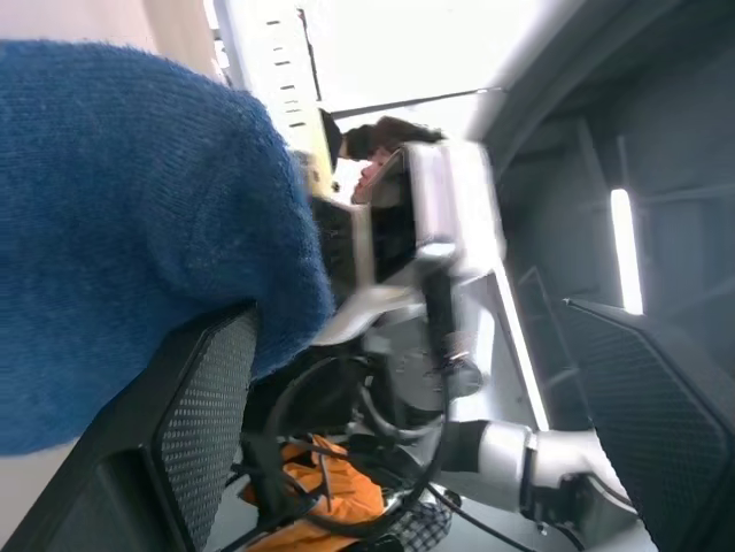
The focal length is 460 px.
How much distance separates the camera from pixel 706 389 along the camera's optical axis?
62 millimetres

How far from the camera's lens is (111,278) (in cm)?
9.1

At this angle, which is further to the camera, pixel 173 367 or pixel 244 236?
pixel 244 236

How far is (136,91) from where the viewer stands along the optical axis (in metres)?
0.079

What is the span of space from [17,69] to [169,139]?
29mm

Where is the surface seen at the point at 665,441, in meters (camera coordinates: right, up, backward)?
(0.045, -0.024, -0.068)

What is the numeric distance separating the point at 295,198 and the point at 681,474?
0.076m

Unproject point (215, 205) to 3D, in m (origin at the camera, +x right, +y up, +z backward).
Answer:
(-0.029, 0.014, -0.085)

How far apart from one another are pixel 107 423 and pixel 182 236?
3.8 cm

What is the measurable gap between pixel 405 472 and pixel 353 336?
0.568 feet

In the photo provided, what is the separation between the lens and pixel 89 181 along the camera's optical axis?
0.273ft

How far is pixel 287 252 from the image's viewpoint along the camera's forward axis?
0.090 metres

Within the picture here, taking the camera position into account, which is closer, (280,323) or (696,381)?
(696,381)

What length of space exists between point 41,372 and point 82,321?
0.014m

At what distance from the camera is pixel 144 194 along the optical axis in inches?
3.31

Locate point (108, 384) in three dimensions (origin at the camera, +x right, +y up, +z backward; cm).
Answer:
(-5.6, -2.3, -9.7)

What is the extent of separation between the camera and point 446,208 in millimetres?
140

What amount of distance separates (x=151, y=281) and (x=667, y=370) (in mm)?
94

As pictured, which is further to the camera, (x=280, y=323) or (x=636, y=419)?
(x=280, y=323)

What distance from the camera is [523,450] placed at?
0.326 m

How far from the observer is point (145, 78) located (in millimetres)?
79
